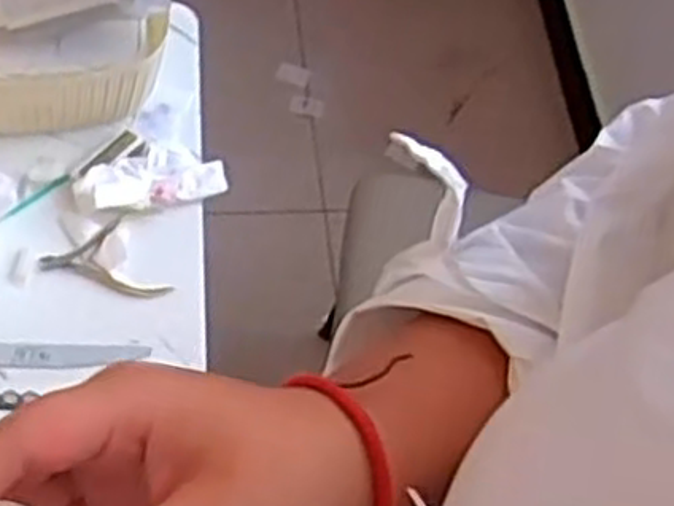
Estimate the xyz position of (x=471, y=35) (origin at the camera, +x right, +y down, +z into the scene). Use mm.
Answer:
(224, -380, 1956)

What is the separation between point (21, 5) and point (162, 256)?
0.22 m

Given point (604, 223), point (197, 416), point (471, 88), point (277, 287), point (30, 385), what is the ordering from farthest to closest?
point (471, 88)
point (277, 287)
point (30, 385)
point (604, 223)
point (197, 416)

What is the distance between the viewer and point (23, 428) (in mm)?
316

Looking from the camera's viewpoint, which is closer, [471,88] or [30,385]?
[30,385]

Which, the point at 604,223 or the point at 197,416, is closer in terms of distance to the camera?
the point at 197,416

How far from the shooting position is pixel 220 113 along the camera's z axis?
174.9cm

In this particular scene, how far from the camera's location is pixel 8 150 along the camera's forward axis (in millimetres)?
808

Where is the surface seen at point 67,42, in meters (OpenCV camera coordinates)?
(-0.204, -0.161, 0.783)

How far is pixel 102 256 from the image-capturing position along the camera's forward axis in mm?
781

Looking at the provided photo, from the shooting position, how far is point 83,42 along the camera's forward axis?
788mm

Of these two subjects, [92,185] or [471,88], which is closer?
[92,185]

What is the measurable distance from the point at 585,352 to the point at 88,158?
0.56 m

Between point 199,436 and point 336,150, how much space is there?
1.47 metres

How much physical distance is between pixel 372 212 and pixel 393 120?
0.68m

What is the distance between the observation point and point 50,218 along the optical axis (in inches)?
30.88

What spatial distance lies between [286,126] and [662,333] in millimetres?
1502

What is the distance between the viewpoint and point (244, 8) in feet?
6.22

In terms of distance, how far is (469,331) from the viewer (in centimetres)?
40.2

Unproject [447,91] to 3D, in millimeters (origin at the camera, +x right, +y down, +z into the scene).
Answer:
(180, -279, 1918)

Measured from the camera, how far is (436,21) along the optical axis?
1942 mm

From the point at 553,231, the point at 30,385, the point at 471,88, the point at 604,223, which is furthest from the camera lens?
the point at 471,88

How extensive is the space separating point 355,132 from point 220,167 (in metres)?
1.00
